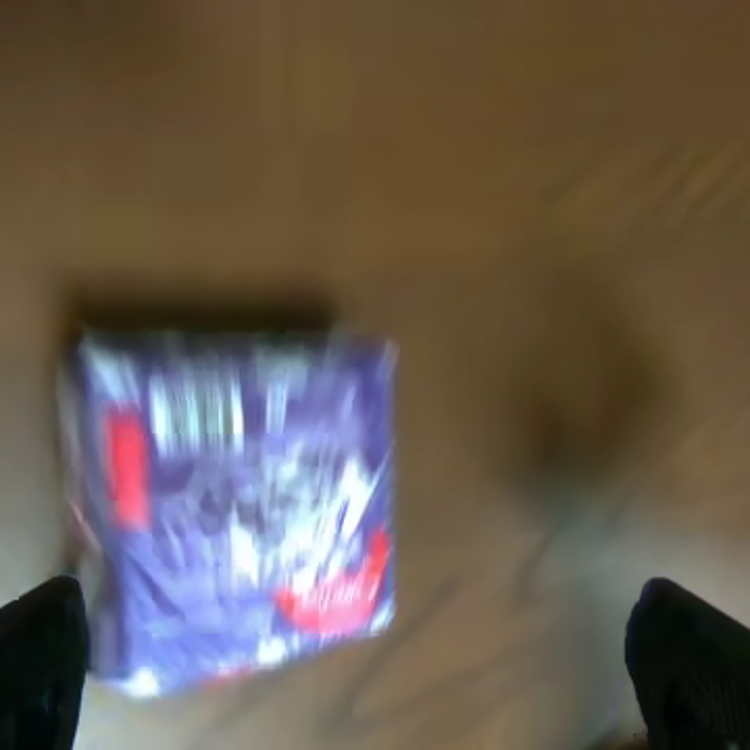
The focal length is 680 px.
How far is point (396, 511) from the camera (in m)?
0.39
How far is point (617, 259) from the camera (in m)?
0.49
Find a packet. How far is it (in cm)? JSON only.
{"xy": [230, 511], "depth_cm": 26.4}
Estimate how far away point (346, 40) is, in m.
0.36
